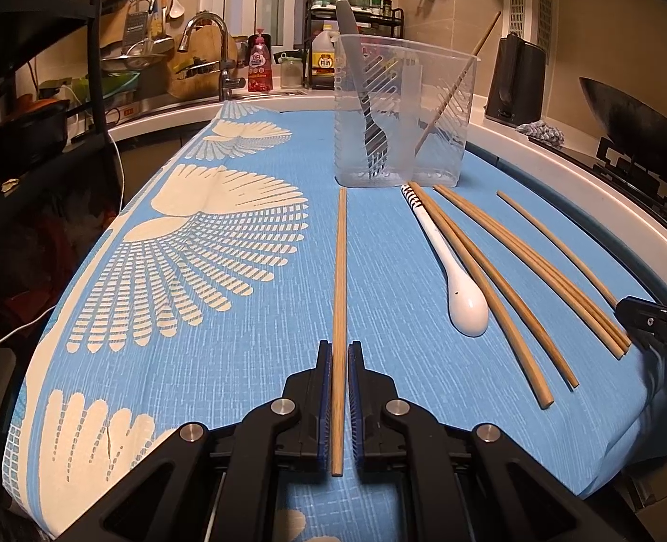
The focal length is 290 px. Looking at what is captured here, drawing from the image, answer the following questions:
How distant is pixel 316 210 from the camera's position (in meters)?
0.245

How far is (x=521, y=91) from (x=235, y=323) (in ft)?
2.501

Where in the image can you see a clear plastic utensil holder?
(405,113)

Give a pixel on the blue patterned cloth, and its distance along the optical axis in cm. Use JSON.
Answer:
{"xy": [226, 276], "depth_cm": 17.3}

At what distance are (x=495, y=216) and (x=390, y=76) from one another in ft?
0.551

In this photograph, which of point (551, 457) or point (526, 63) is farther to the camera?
point (526, 63)

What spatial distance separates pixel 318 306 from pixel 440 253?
89 mm

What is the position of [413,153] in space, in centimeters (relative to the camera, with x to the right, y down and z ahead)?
(8.2, -12.2, 28.0)

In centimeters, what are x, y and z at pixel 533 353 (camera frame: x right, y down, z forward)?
(10.6, 4.3, 12.5)

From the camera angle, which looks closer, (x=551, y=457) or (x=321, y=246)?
(x=551, y=457)

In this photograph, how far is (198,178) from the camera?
0.951 ft

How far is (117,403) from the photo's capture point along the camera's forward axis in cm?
9.6

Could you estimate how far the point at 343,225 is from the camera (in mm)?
226

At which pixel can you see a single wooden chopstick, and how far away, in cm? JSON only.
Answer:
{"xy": [340, 271], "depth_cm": 18.1}

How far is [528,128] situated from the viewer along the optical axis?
1.577 feet

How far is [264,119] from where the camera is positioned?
55.6 cm

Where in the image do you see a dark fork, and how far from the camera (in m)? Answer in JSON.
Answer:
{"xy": [374, 133], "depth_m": 0.262}

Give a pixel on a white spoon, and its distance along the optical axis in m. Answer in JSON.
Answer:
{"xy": [455, 271], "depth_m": 0.163}

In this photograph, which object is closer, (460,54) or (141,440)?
(141,440)

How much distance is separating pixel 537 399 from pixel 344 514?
100 millimetres

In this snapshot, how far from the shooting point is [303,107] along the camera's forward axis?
2.189 feet

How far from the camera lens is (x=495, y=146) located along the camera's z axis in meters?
0.400
